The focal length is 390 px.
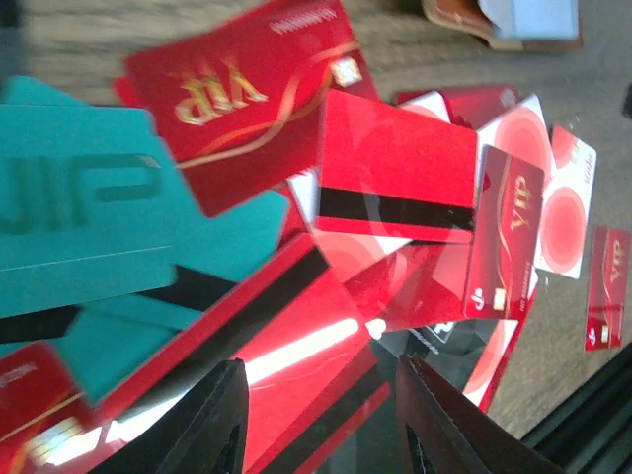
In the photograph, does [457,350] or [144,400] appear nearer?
[144,400]

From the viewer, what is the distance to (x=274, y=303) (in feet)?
0.454

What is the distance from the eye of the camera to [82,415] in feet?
0.358

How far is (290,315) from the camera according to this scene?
5.59 inches

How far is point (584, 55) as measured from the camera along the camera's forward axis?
9.55 inches

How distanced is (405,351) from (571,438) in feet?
0.581

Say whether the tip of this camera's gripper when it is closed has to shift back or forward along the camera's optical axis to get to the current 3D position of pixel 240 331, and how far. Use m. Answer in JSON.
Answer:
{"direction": "forward", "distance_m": 0.037}

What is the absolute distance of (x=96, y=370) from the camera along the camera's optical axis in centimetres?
11.1

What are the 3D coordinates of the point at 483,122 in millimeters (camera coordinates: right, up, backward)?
(82, 59, -193)

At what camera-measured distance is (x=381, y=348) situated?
0.540ft

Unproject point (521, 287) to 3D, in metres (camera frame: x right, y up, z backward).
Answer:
(0.112, -0.026, -0.213)

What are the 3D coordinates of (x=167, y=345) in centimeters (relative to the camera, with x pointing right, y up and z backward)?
(-4.8, -3.3, -12.0)

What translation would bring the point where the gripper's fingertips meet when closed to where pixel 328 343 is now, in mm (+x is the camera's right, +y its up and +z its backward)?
(3, -5, -56)

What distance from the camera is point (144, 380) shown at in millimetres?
117

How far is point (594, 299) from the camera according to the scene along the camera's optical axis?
26.2 cm

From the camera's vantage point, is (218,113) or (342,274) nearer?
(218,113)

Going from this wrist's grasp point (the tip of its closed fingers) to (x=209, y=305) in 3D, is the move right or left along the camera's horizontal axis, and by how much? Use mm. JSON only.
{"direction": "left", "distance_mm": 37}

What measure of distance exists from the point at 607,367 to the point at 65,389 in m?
0.334

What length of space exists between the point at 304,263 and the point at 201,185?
0.046 meters

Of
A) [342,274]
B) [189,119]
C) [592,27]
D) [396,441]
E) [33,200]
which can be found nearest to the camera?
[33,200]

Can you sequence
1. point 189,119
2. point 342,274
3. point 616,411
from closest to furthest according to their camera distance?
point 189,119, point 342,274, point 616,411

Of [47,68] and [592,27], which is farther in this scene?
[592,27]

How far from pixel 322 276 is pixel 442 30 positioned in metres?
0.129

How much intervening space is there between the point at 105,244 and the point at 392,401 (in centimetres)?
13.1

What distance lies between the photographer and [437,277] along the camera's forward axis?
17.9cm

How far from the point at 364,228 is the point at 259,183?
4.7 centimetres

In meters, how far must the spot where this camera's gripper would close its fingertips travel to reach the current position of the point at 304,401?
0.058
